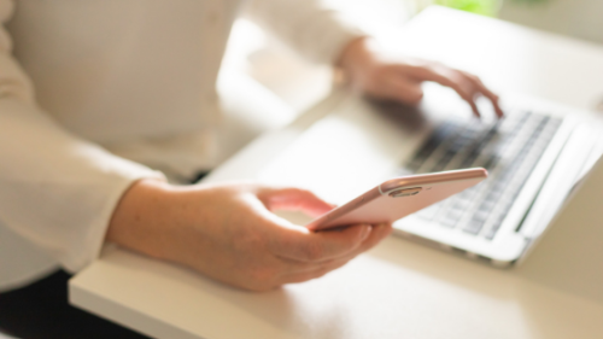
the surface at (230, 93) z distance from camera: 97.7 centimetres
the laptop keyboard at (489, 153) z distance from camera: 74.9 centimetres
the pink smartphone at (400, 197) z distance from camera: 53.2 centimetres
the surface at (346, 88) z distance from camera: 88.4 centimetres
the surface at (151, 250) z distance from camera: 61.3 centimetres
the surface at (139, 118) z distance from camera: 82.2 centimetres
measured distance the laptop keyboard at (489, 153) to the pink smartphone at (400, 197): 24.1 centimetres
